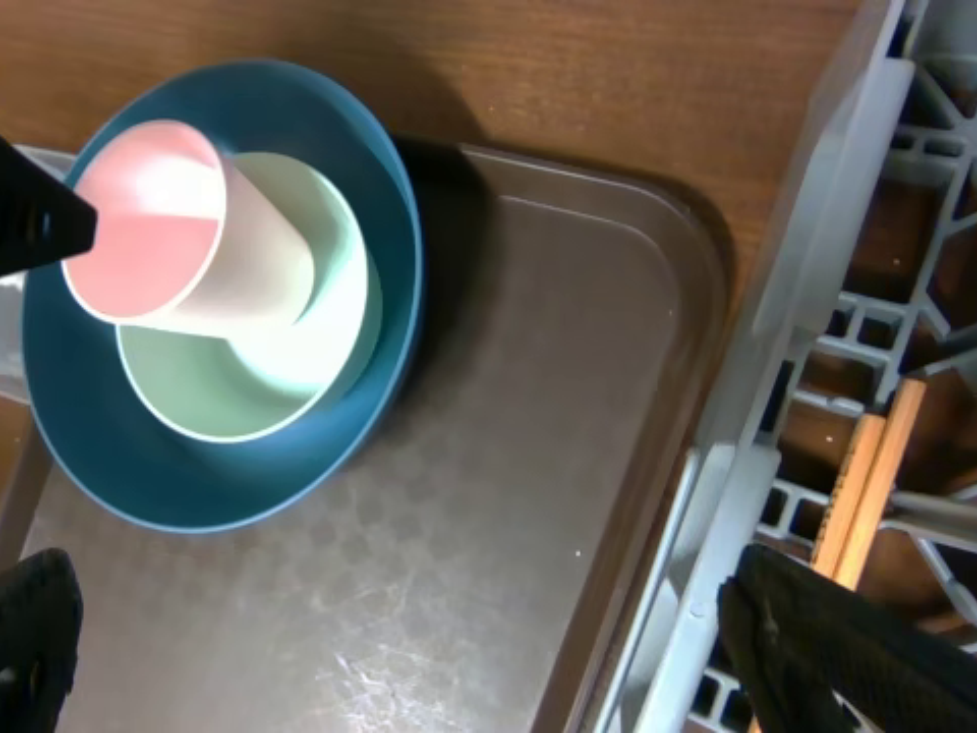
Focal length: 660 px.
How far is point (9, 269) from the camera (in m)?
0.199
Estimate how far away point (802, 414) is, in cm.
23.0
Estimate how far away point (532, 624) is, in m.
0.255
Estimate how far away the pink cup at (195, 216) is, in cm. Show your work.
Physical span: about 6.8 cm
Endpoints: (180, 329), (206, 140)
Span in the image = sqrt((206 - 180)^2 + (329 - 140)^2) = 191 px
Depth = focal length * physical span / span in the image = 660 * 6.8 / 191 = 23.5 cm
